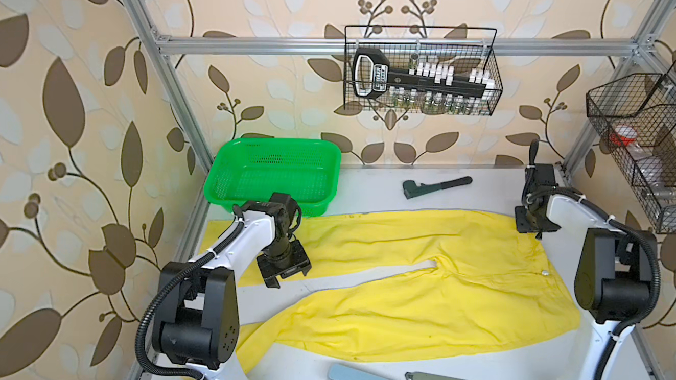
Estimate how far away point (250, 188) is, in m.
1.174
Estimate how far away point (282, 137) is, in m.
1.179
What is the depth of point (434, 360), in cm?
85.5
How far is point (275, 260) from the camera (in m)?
0.776
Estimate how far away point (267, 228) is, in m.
0.646
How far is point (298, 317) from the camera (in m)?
0.903
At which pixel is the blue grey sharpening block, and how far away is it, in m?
(342, 375), 0.784 m
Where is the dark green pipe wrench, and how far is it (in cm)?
(411, 189), 116.0 cm
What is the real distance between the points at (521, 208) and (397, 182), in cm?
41.2
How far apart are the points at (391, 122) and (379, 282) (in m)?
0.480
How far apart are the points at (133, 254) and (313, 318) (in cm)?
45.3
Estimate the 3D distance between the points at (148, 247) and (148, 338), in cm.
22.6
